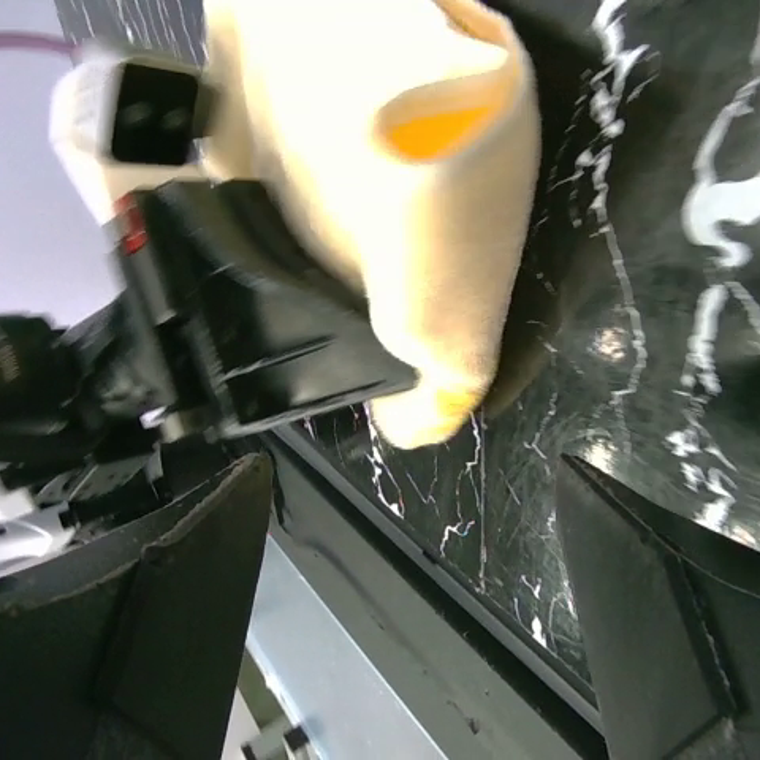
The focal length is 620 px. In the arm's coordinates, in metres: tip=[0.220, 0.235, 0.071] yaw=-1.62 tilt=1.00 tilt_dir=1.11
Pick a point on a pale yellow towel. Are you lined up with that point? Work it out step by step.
Pale yellow towel: pixel (385, 114)
Going straight down, the gripper lands at: (585, 391)
Error right in the image ≈ -0.032 m
Error up in the image ≈ 0.075 m
Image right, in the arm's axes = (cos(yaw), sin(yaw)) = (cos(-1.62), sin(-1.62)) = (-0.049, -0.999)
Image up, in the arm's axes = (-sin(yaw), cos(yaw)) = (0.999, -0.049)
Move = error right * image right + error up * image up = -0.032 * (-0.049, -0.999) + 0.075 * (0.999, -0.049) = (0.076, 0.028) m
Target = tip + move = (0.220, 0.235) + (0.076, 0.028) = (0.296, 0.263) m
Distance to move = sqrt(0.076^2 + 0.028^2) = 0.081 m
Lined up (within 0.02 m)? 0.081 >= 0.02, so no
